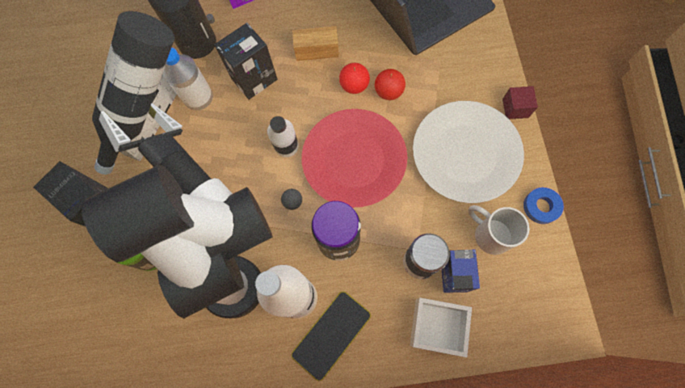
What distance is the plate located at <354, 158> from the camera at? Answer in cm. -> About 91.8 cm.
I want to know how far the block located at <316, 43> is from the camera. Answer in cm. -> About 94.6 cm.
What's the as-the-crow-flies distance from the block located at <316, 43> to the plate located at <354, 158>? Answer in cm. -> About 26.1 cm.
